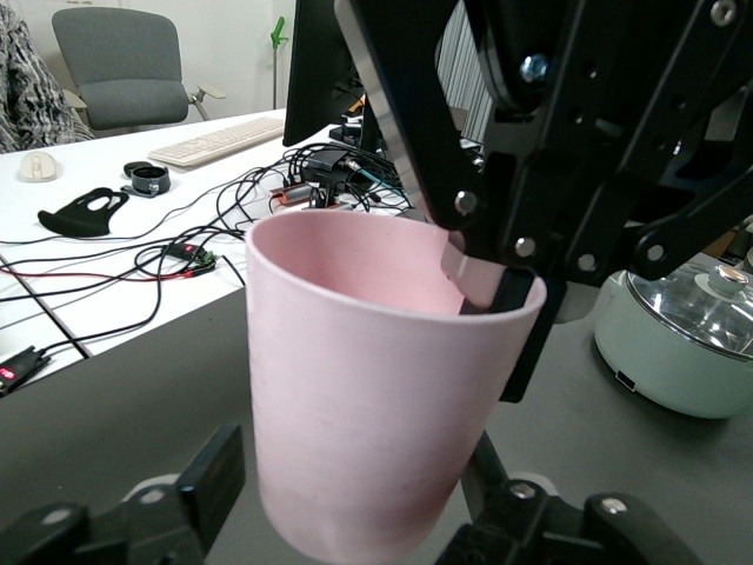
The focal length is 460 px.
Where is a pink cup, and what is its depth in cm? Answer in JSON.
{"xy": [378, 385], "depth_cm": 9.4}
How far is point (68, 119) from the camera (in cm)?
132.8
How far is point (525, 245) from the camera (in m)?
0.112
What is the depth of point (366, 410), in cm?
9.8
